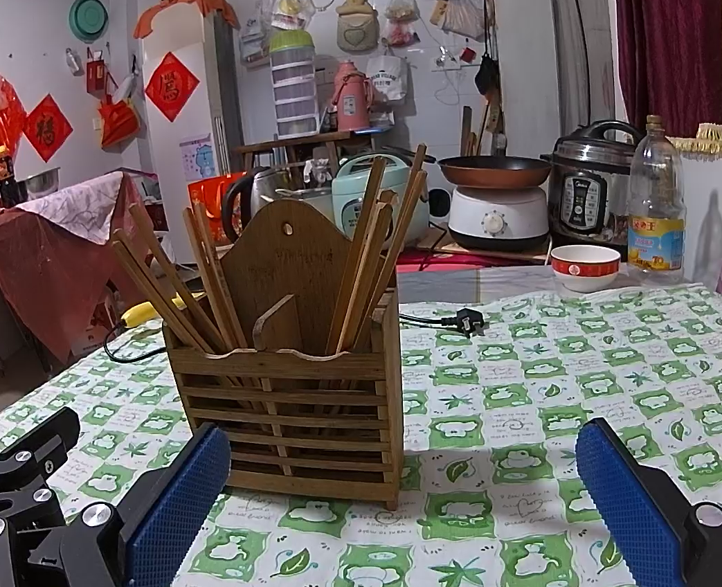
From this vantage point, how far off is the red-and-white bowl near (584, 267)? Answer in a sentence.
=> From where the picture was taken, the red-and-white bowl near (584, 267) is about 0.59 m away.
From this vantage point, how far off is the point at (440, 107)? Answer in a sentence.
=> From where the picture was taken, the point at (440, 107) is about 2.24 m away.
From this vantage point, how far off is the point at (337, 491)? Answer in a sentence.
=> From where the picture was taken, the point at (337, 491) is about 0.26 m away.
